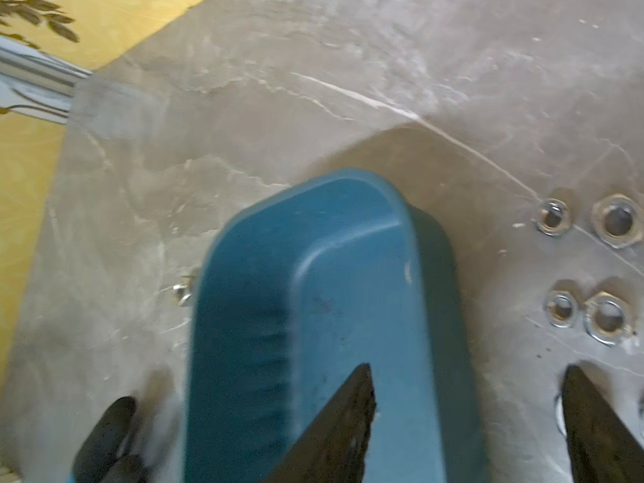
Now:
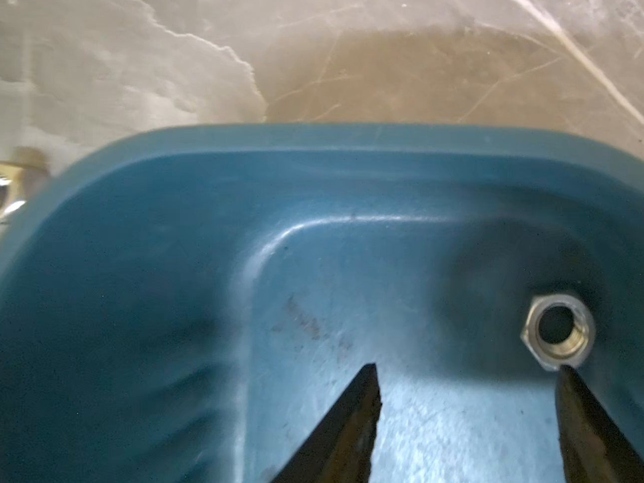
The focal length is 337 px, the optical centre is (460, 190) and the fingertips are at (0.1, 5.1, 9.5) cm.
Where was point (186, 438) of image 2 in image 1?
[274, 366]
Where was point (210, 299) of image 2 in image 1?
[280, 300]
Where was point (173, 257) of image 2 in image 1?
[259, 274]
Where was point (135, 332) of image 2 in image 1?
[248, 306]
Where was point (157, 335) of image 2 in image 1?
[257, 310]
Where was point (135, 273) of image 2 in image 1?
[245, 279]
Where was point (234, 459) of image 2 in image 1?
[296, 383]
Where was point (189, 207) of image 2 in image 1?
[259, 247]
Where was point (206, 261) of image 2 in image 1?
[276, 279]
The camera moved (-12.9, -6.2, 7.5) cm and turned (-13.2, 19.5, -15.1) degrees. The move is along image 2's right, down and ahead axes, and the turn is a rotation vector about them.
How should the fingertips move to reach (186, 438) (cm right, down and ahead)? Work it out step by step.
In image 1: (274, 366)
Lens distortion: small
Without the rotation = (274, 366) rotated by (13.2, -19.5, 15.1) degrees = (66, 234)
Disparity in y = 234 - 438 = -204 px
Pixels from centre = 234 - 190 = 44 px
Depth = (focal length * move down - pixels from centre * move ahead) / disparity = (337 * (-6.2) - 44 * 7.5) / (-204) = (-2089.4 - 330) / (-204) = -2419.4 / (-204) = 11.9 cm
Right of the camera ≈ -9.8 cm
Down from the camera ≈ 8.2 cm
Offset = (right, down, depth) - fingertips = (-9.8, 8.2, 11.9) - (0.1, 5.1, 9.5) = (-9.9, 3.1, 2.4) cm
Is that point where the fingertips would close? no
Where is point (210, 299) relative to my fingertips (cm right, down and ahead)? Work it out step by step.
In image 1: (280, 300)
Lens distortion: small
Without the rotation = (280, 300) rotated by (13.2, -19.5, 15.1) degrees = (83, 159)
Disparity in y = 159 - 299 = -140 px
Pixels from centre = 159 - 190 = -31 px
Depth = (focal length * move down - pixels from centre * move ahead) / disparity = (337 * (-6.2) - (-31) * 7.5) / (-140) = (-2089.4 - (-232.5)) / (-140) = -1856.9 / (-140) = 13.3 cm
Right of the camera ≈ -9.9 cm
Down from the camera ≈ 4.0 cm
Offset = (right, down, depth) - fingertips = (-9.9, 4.0, 13.3) - (0.1, 5.1, 9.5) = (-10.0, -1.1, 3.8) cm
Is that point where the fingertips would close? no
